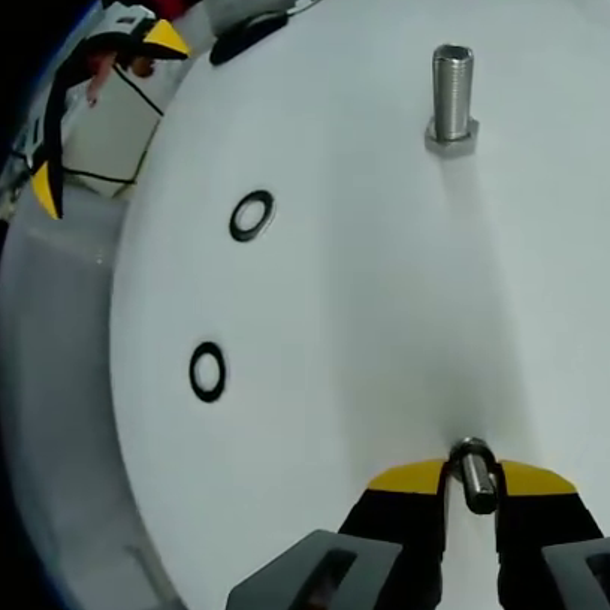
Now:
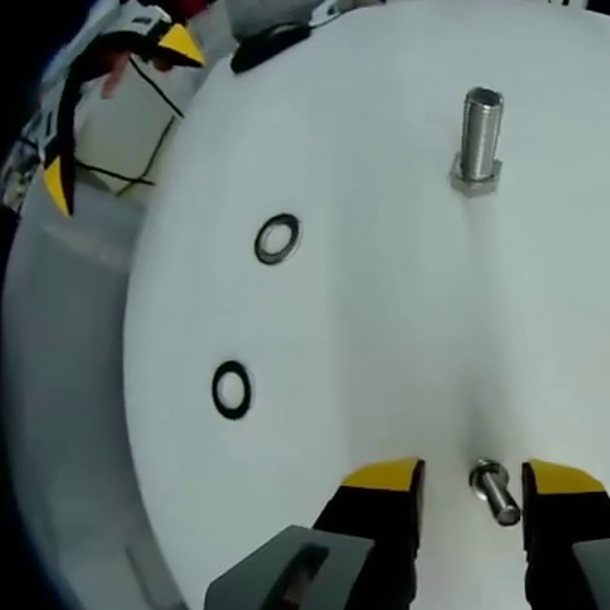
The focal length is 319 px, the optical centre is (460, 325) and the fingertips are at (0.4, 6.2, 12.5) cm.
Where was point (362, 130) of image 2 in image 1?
[337, 103]
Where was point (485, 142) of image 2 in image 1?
[457, 100]
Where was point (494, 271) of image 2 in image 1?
[474, 233]
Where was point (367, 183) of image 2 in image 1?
[341, 153]
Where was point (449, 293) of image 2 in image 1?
[426, 258]
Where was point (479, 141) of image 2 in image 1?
[451, 98]
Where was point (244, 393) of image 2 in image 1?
[219, 373]
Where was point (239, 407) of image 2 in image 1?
[215, 389]
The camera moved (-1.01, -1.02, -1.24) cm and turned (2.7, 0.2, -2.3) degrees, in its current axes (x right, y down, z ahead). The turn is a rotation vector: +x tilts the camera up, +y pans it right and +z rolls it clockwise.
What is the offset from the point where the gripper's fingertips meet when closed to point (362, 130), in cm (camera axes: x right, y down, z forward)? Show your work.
Same point in image 1: (337, 103)
Lens distortion: too large to triangulate
Depth by eye ≈ 19.1 cm
Right of the camera ≈ -7.1 cm
Down from the camera ≈ -14.1 cm
From the fingertips = (right, down, depth) − fingertips = (-7.1, -14.1, 19.1) − (0.4, 6.2, 12.5) = (-7.5, -20.3, 6.6) cm
Would closing now pinch that exact spot? no
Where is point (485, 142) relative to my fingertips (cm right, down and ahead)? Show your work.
Same point in image 1: (457, 100)
Lens distortion: large, but it has little effect on this depth
Without the rotation = (457, 100) rotated by (-2.7, -0.2, 2.3) degrees = (464, 122)
Disparity in x = 464 − 485 = -21 px
Pixels from centre = 464 − 460 = 4 px
Depth = (focal length × move right − pixels from centre × move ahead) / disparity = (319 × (-1.01) − 4 × (-1.24)) / (-21) = (-322.19 − (-4.96)) / (-21) = -317.23 / (-21) = 15.1 cm
Right of the camera ≈ 1.3 cm
Down from the camera ≈ -9.8 cm
From the fingertips = (right, down, depth) − fingertips = (1.3, -9.8, 15.1) − (0.4, 6.2, 12.5) = (0.9, -16.0, 2.6) cm
Would closing now pinch that exact spot? no
